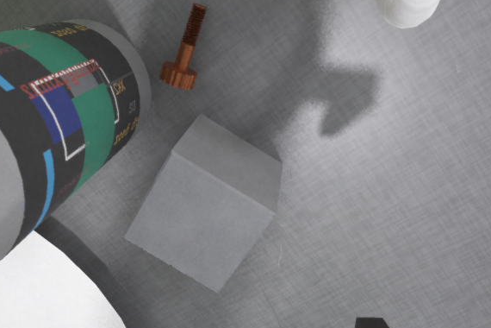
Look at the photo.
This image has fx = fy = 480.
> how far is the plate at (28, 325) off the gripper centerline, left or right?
Left by 9.2 cm.
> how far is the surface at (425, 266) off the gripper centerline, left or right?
Right by 10.4 cm.
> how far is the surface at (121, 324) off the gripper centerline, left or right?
Left by 3.6 cm.
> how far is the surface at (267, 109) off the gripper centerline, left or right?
Right by 3.2 cm.
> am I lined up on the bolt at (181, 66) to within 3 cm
Nope.
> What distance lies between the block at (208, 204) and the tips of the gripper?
5.8 cm.
